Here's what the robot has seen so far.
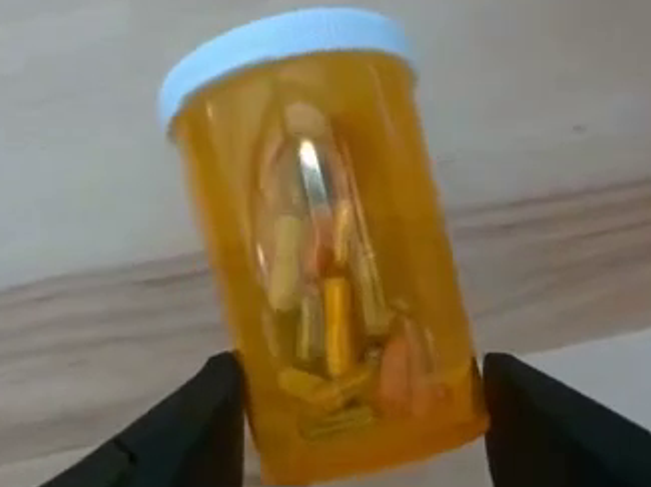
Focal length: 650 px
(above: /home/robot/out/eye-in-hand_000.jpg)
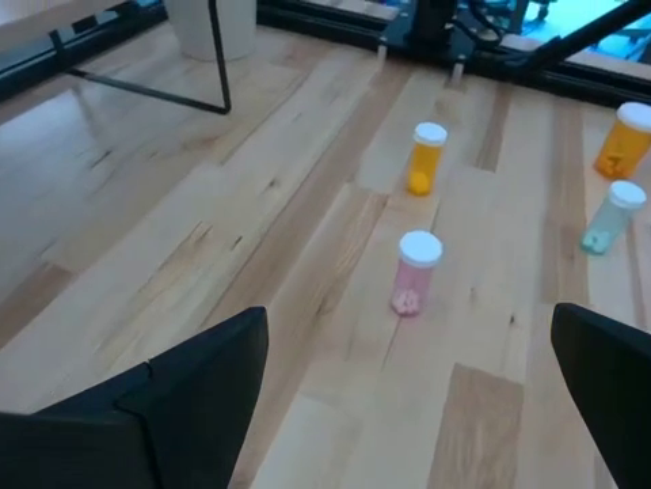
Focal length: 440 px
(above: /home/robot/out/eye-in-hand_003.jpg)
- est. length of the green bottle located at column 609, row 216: 6.7 centimetres
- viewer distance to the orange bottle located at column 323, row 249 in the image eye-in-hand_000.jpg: 9.7 centimetres
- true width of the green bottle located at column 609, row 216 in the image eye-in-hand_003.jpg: 2.6 centimetres
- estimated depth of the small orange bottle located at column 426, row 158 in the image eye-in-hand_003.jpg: 37.8 centimetres
